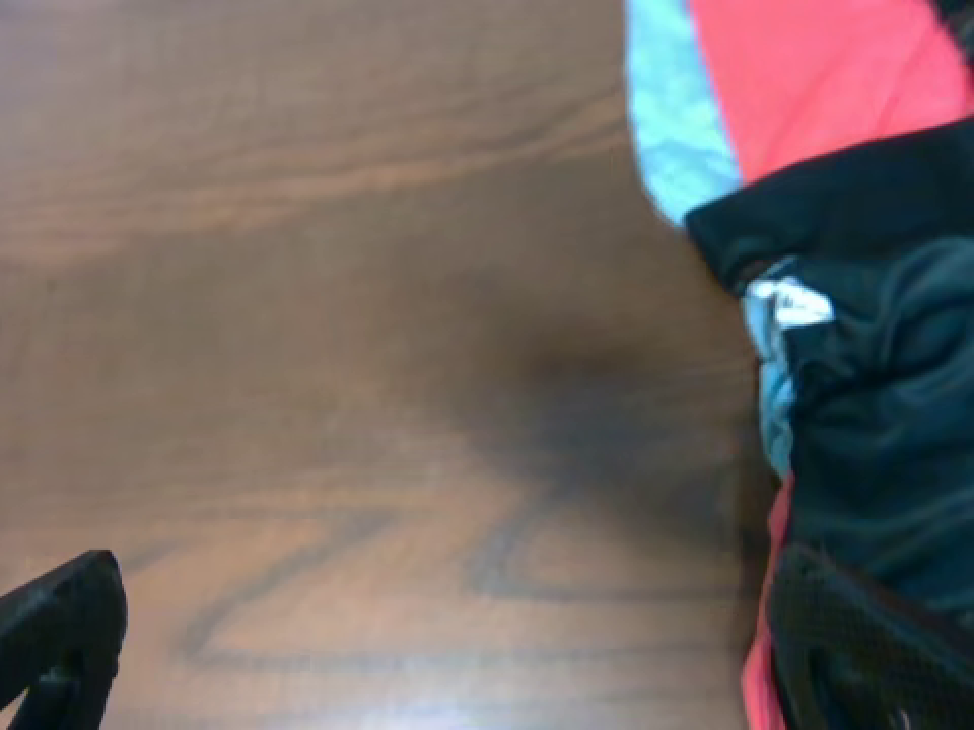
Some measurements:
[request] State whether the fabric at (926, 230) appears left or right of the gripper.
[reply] right
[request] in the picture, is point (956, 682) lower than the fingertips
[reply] yes
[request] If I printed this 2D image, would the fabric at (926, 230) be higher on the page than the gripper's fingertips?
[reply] yes
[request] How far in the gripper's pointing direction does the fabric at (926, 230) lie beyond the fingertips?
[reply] 20.6cm
